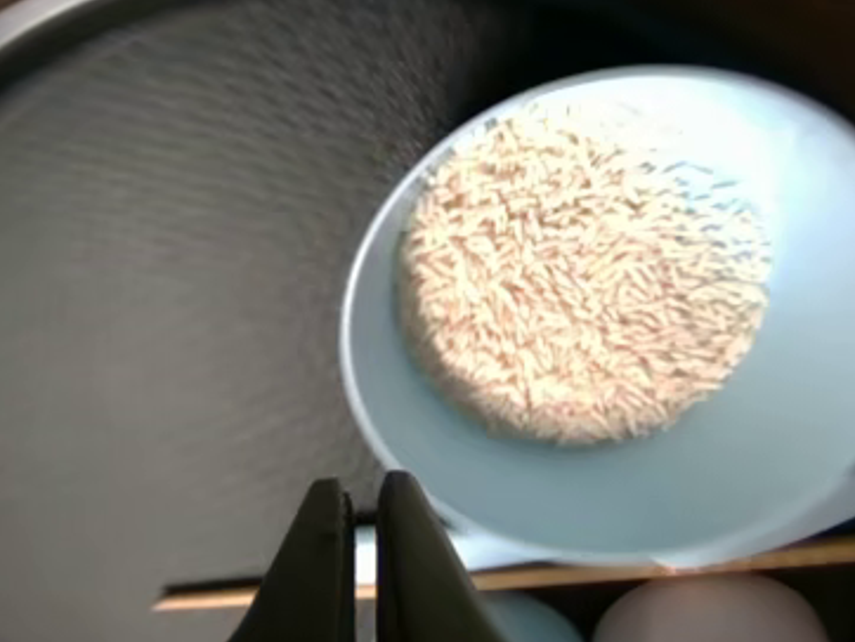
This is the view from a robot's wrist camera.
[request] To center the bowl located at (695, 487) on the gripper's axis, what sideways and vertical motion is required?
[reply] right: 86 millimetres; down: 67 millimetres
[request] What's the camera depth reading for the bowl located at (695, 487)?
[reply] approx. 200 millimetres
